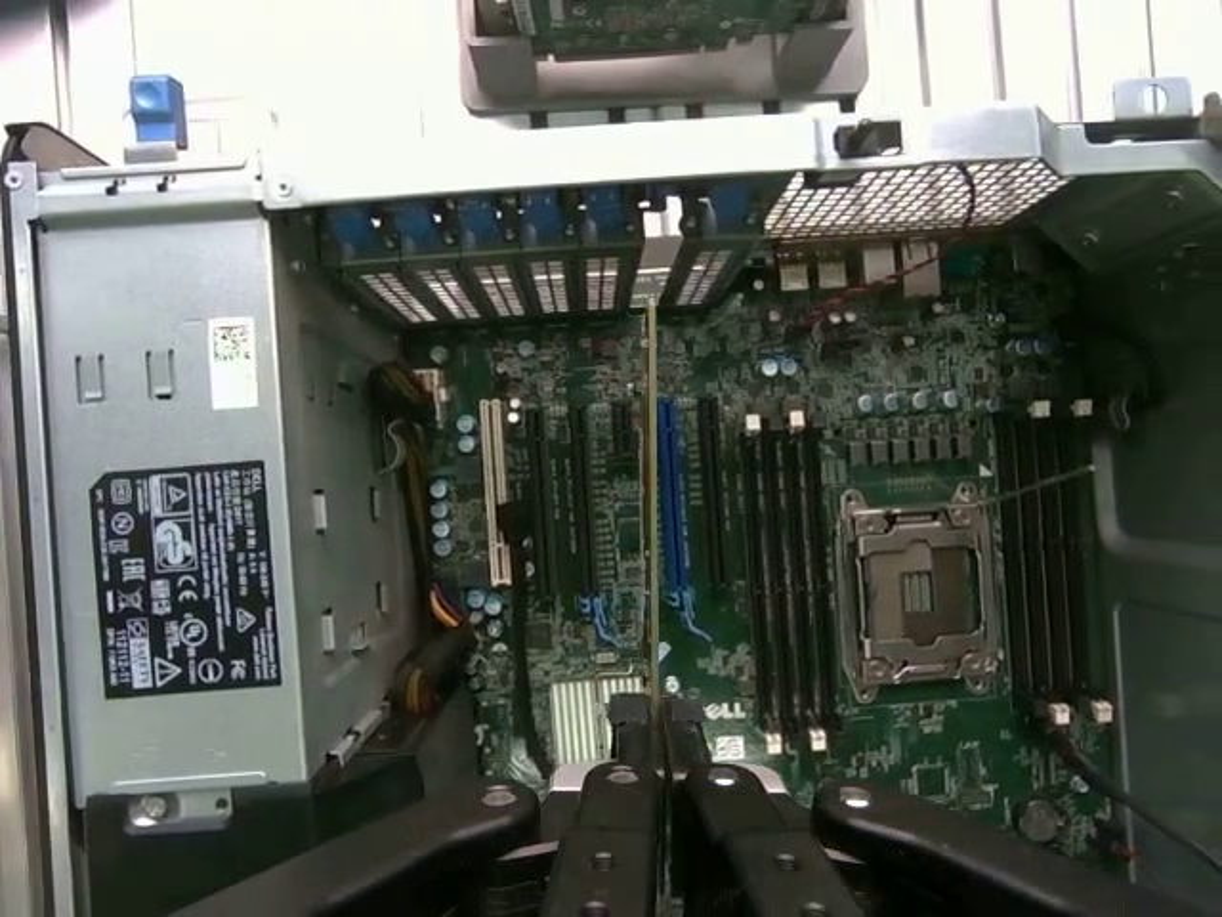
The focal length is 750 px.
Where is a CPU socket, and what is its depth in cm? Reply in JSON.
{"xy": [919, 597], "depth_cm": 35.9}
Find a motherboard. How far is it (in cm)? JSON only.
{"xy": [816, 472], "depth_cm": 35.7}
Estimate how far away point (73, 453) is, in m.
0.211
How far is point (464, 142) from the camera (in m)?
0.210
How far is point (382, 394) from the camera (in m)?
0.297
